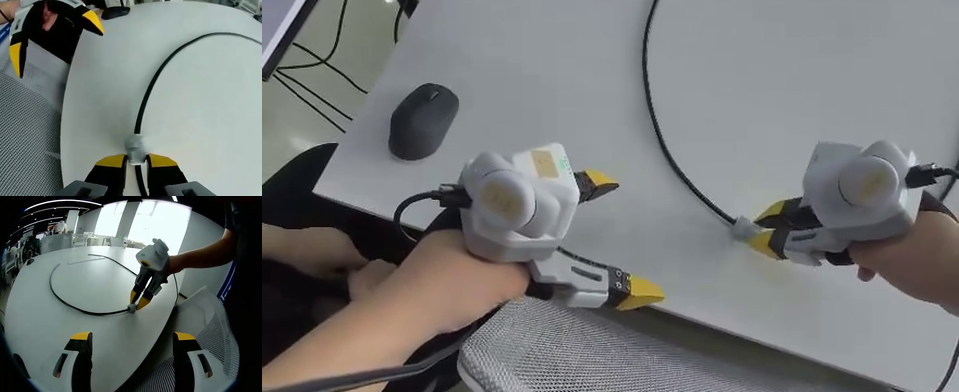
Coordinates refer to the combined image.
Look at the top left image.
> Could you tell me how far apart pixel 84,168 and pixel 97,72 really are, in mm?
Best guess: 156 mm.
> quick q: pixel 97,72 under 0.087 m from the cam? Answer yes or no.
no
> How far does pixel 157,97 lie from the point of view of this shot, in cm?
15.4 cm or so.
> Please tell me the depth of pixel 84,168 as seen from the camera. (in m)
About 0.122 m from the camera.
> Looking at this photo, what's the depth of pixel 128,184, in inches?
Depth: 4.2 in.
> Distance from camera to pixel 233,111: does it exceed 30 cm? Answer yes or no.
no
